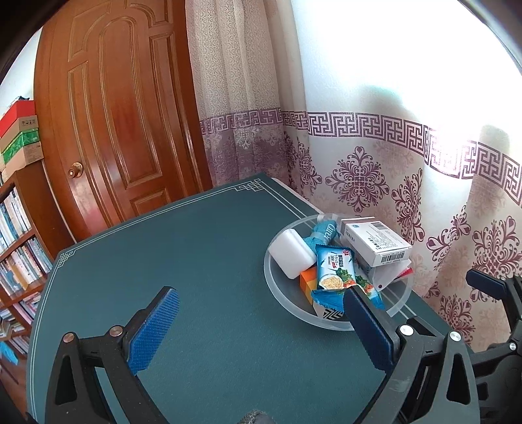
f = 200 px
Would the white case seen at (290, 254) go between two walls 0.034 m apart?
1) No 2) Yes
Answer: 1
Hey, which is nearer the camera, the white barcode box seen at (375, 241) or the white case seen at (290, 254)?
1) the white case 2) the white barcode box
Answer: 2
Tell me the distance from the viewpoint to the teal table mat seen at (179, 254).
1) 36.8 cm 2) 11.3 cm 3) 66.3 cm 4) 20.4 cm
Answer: 1
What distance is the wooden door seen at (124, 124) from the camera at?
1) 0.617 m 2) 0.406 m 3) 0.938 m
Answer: 1
